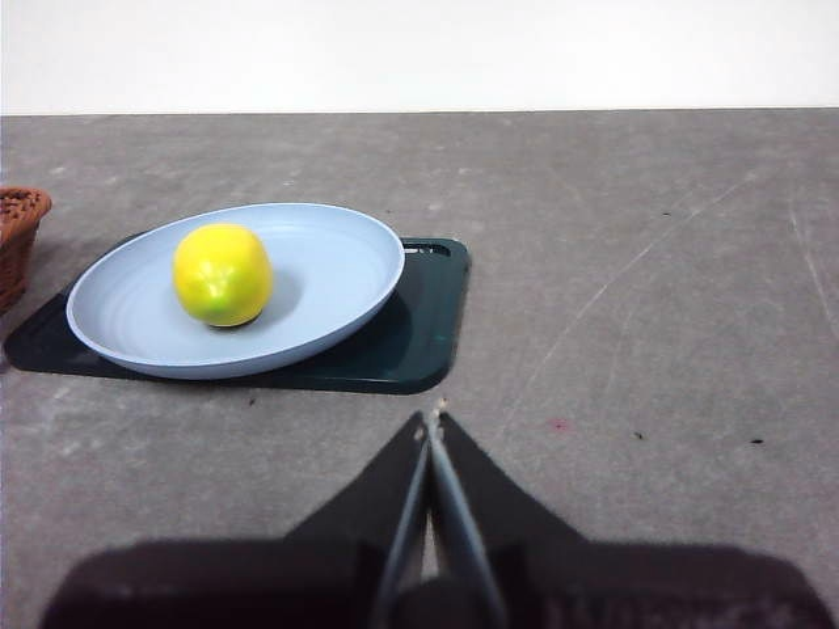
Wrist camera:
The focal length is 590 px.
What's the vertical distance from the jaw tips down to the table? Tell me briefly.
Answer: The tips are 4.8 inches up.
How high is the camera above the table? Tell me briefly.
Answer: It's 8.5 inches up.
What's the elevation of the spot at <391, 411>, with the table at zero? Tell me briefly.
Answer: Its height is 0.0 inches.
